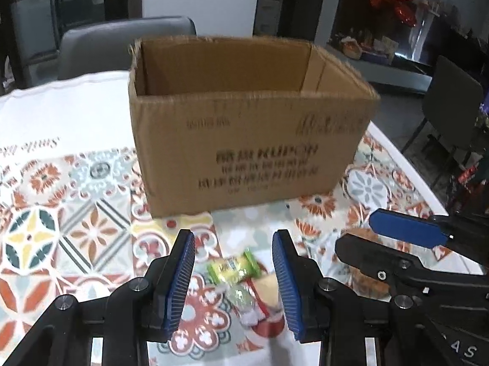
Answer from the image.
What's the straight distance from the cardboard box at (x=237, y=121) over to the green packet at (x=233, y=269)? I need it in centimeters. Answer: ~13.3 centimeters
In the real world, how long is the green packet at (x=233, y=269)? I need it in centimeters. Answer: ~4.7 centimeters
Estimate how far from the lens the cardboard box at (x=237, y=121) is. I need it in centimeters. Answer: ~19.7 centimeters
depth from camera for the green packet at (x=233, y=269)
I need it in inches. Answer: ~9.0 inches
